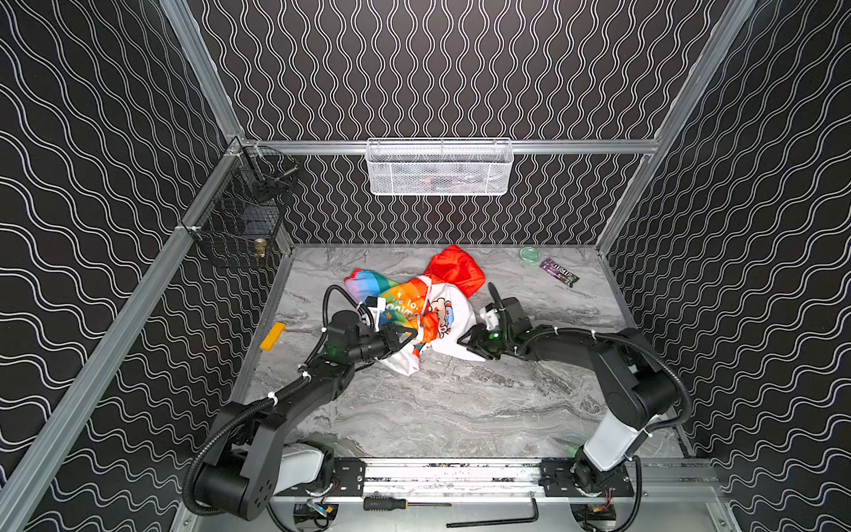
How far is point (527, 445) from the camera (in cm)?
80.4
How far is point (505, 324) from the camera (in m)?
0.77
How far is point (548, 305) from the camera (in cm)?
106.3
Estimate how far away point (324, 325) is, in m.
0.67
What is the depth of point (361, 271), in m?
1.12
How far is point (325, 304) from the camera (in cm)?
66.6
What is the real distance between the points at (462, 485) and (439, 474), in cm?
5.8
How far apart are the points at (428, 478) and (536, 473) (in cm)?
25.4
